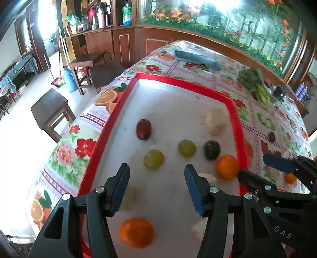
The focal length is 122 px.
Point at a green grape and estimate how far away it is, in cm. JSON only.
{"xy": [154, 159], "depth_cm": 14.1}
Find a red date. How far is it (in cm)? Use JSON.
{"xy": [144, 129], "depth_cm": 16.5}
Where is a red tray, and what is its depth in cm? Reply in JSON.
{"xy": [119, 111], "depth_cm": 17.7}
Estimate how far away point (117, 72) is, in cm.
78.3
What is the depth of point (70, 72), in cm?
107.1
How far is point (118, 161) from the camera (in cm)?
15.2
